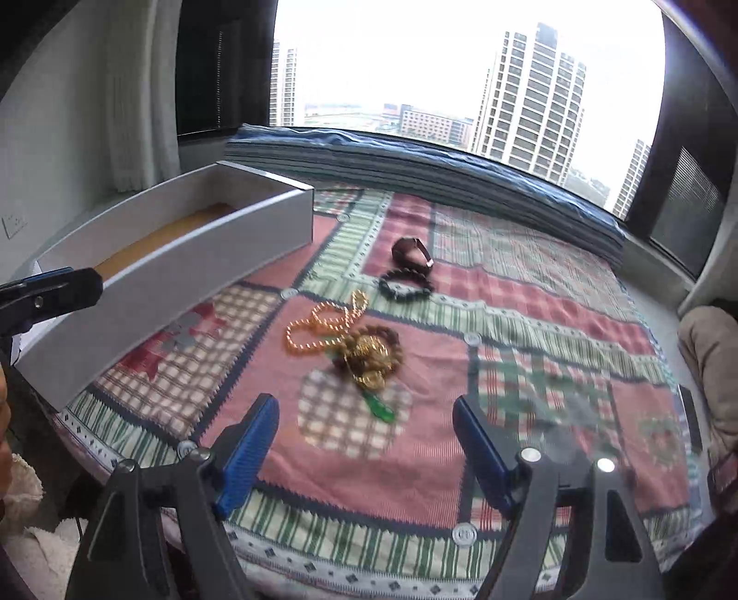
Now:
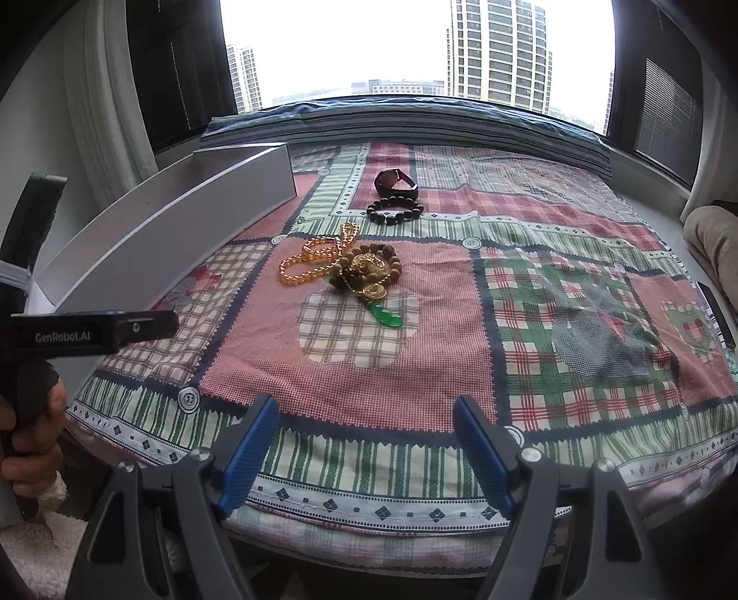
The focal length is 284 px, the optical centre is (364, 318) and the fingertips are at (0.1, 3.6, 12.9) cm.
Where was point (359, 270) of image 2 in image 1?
[362, 355]
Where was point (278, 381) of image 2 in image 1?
[275, 456]
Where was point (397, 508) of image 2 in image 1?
[364, 577]
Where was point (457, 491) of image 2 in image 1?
[414, 571]
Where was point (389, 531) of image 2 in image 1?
[354, 593]
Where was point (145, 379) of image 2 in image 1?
[145, 418]
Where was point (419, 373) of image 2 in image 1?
[400, 470]
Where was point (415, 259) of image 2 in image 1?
[416, 350]
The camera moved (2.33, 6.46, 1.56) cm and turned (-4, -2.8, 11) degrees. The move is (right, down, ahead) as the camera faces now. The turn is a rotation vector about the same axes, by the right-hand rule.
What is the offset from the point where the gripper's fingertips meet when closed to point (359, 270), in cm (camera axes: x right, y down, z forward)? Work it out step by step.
Same point in image 1: (362, 355)
Lens distortion: small
Corrected for the turn = (362, 355) rotated by (4, 2.8, -11) degrees = (381, 334)
Shift in y = 334 − 270 = 64 px
Pixels from centre = 334 − 318 = 16 px
Depth = (focal length × move down − pixels from centre × move ahead) / shift = (284 × 6.46 − 16 × 1.56) / 64 = (1834.64 − 24.96) / 64 = 1809.68 / 64 = 28.3 cm
Right of the camera = (x − centre x) × depth / focal length = (359 − 364) × 28.3 / 284 = -0.5 cm
Down from the camera = (y − centre y) × depth / focal length = (270 − 318) × 28.3 / 284 = -4.8 cm
From the fingertips = (right, down, depth) − fingertips = (-0.5, -4.8, 28.3) − (0.1, 3.6, 12.9) = (-0.6, -8.4, 15.4) cm
Would the fingertips close on that exact spot? no
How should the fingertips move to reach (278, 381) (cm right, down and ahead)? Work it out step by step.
Same point in image 1: (275, 456)
Lens distortion: too large to triangulate
Depth by eye ≈ 20.6 cm
Right of the camera ≈ -6.5 cm
Down from the camera ≈ 4.7 cm
From the fingertips = (right, down, depth) − fingertips = (-6.5, 4.7, 20.6) − (0.1, 3.6, 12.9) = (-6.6, 1.1, 7.7) cm
Would the fingertips close on that exact spot? no
